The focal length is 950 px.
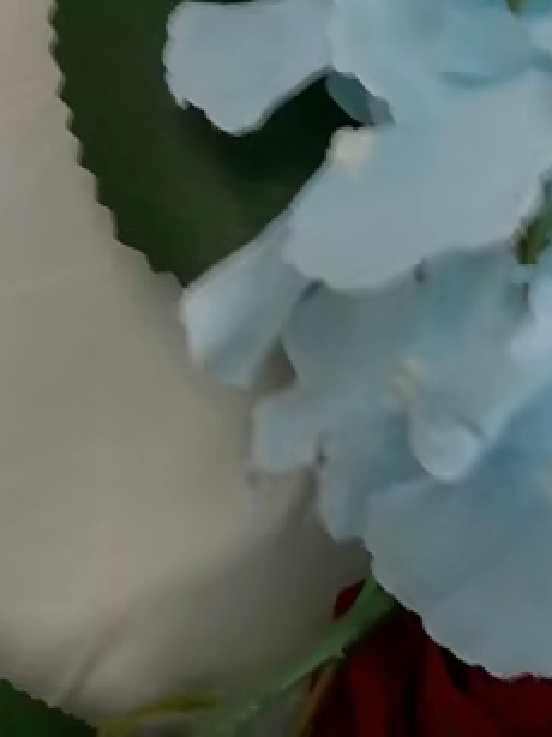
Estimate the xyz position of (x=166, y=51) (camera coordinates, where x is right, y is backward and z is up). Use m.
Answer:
(-0.019, -0.171, 0.056)

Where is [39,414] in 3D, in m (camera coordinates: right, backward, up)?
(-0.044, -0.185, -0.009)

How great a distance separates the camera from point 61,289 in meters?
0.18

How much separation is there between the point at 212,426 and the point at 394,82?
0.09 m

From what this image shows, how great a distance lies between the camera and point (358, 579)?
0.21 m

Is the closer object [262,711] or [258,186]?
[258,186]

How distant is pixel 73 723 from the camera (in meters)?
0.18

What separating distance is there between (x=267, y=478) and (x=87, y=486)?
3.6 centimetres

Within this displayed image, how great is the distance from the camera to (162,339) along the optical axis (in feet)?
0.61

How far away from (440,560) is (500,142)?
58mm

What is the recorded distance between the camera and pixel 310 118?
6.96 inches

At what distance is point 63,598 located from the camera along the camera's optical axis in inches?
7.58

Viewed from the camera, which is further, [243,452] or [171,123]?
[243,452]

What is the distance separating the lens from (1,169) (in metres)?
0.17

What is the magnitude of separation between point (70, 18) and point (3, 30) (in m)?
0.01

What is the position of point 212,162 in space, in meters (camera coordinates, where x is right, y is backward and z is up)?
(-0.011, -0.176, 0.038)

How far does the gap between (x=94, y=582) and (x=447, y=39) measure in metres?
0.12

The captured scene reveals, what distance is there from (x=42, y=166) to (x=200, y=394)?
0.05 meters

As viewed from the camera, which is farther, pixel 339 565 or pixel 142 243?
pixel 339 565

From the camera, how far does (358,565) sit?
207 mm

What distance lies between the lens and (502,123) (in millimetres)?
126
